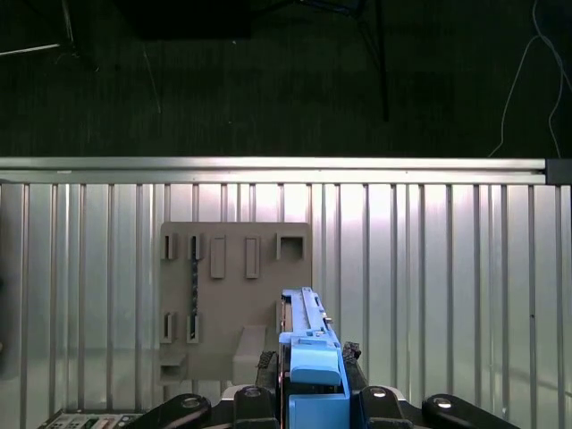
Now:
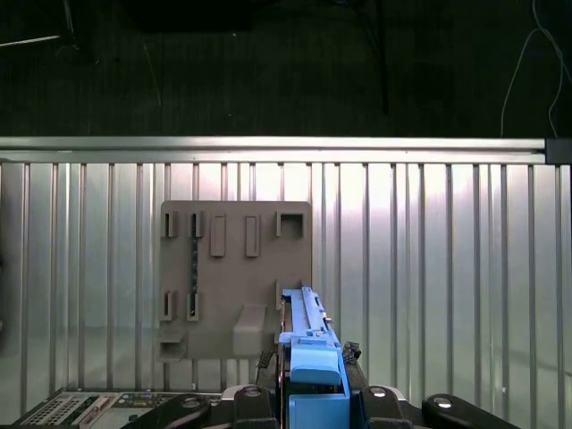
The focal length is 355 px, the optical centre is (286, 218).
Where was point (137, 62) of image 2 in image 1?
[136, 69]
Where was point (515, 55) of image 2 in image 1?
[515, 63]
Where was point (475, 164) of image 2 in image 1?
[475, 185]
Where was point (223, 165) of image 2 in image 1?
[223, 186]
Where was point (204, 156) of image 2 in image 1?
[204, 177]
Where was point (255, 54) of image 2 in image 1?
[254, 61]
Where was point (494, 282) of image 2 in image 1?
[494, 303]
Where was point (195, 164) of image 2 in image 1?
[195, 184]
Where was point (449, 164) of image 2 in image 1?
[449, 185]
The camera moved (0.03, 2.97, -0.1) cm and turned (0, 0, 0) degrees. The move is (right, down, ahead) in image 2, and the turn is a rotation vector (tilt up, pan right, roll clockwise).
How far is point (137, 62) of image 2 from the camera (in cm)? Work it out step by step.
Match in image 1: (136, 69)
Lens distortion: small
Corrected for the turn = (136, 69) rotated by (0, 0, 0) degrees = (136, 69)
Disparity in y = 69 − 62 = 7 px, too small to triangulate
Depth by eye ≈ 129.3 cm
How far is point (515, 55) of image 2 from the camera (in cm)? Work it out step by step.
Match in image 1: (515, 63)
Lens distortion: small
Corrected for the turn = (515, 63) rotated by (0, 0, 0) degrees = (515, 63)
Disparity in y = 63 − 55 = 8 px, too small to triangulate
Depth by eye ≈ 134.2 cm
